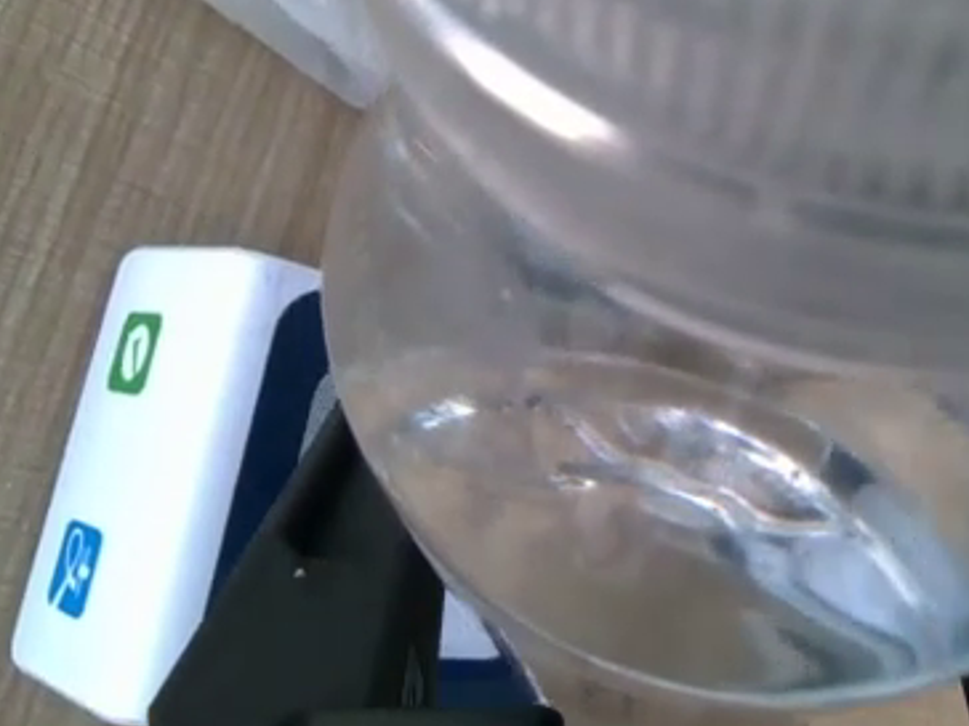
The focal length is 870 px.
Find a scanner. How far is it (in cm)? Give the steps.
Position in the image: (145, 519)
Edge pixels: (115, 724), (248, 250)
Size in the image = √((248 − 115)² + (724 − 250)²) = 492 px
Actual size ≈ 9.4 cm
Depth = focal length × actual size ÷ size in the image = 870 × 9.4 ÷ 492 = 16.6 cm
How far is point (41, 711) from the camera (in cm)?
19.5
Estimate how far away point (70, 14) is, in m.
0.202
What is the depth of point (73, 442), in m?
0.195
